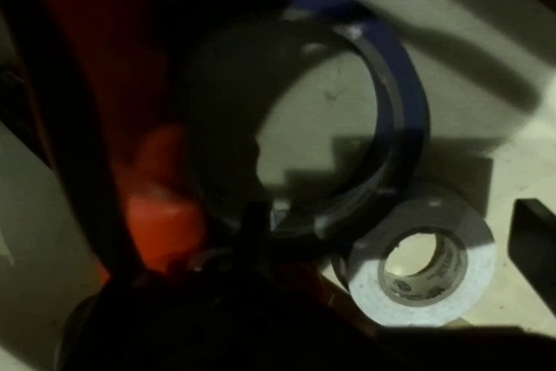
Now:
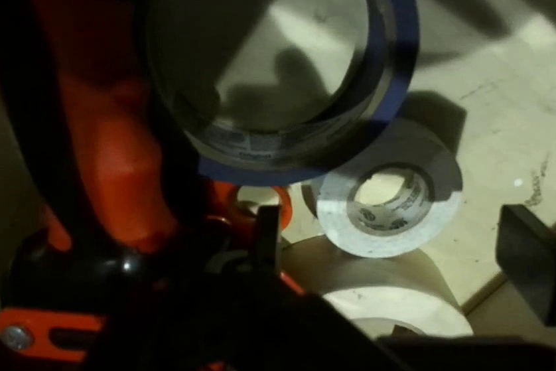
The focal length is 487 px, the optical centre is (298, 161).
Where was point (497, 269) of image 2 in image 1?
hidden
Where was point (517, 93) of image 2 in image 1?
[537, 147]
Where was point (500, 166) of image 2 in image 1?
hidden
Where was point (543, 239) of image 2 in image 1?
on the gripper
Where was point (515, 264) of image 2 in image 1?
on the gripper
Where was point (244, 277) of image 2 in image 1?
on the gripper
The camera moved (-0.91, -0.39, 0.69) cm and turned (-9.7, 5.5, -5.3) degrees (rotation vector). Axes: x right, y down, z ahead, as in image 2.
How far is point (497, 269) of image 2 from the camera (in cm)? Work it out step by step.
Match in image 1: hidden, so can't triangulate
Depth ≈ 25.4 cm
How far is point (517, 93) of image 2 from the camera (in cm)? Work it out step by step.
Match in image 1: (537, 147)
Lens distortion: small
Without the rotation = (537, 147) rotated by (9.7, -5.5, 5.3) degrees = (489, 85)
Parallax in x = 489 - 517 = -28 px
Pixels from centre = 489 - 298 = 191 px
Depth = (focal length * move right - pixels from centre * move ahead) / parallax = (487 * (-0.91) - 191 * 0.69) / (-28) = (-443.17 - 131.79) / (-28) = -574.96 / (-28) = 20.5 cm
